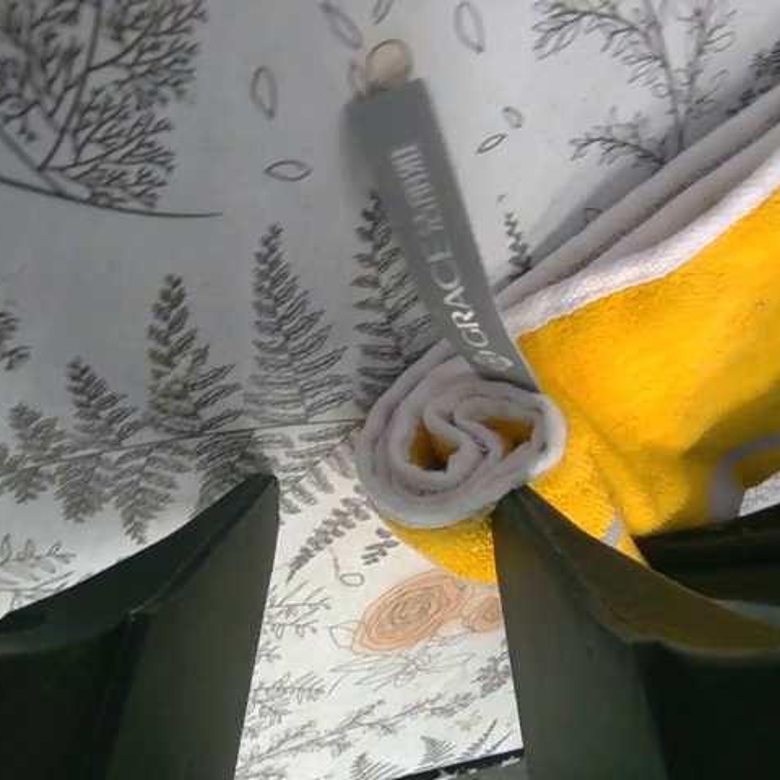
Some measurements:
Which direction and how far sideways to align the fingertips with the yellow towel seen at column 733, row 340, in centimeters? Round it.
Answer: 8 to the right
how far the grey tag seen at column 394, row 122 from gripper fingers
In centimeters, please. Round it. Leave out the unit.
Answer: 7
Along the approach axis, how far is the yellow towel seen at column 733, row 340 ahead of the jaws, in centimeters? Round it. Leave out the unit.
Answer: 3
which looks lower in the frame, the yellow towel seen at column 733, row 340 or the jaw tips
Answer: the jaw tips
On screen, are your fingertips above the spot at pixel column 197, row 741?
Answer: yes
